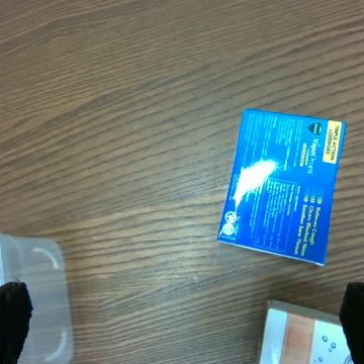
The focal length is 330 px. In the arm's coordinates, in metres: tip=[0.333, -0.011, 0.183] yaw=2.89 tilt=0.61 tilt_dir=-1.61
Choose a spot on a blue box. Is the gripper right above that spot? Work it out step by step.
Blue box: pixel (283, 187)
Where the gripper would land: (215, 257)
Gap right in the picture ≈ 0.056 m
Gap up in the picture ≈ 0.057 m
Picture right, in the arm's axes = (cos(yaw), sin(yaw)) = (cos(2.89), sin(2.89)) = (-0.969, 0.249)
Picture up, in the arm's axes = (-sin(yaw), cos(yaw)) = (-0.249, -0.969)
Move = gap right × picture right + gap up × picture up = 0.056 × (-0.969, 0.249) + 0.057 × (-0.249, -0.969) = (-0.068, -0.041) m
Target = tip + move = (0.333, -0.011) + (-0.068, -0.041) = (0.265, -0.052) m
Length of the move = √((-0.068)² + (-0.041)²) = 0.079 m
Lined up (within 0.02 m)? 0.079 ≥ 0.02, so no
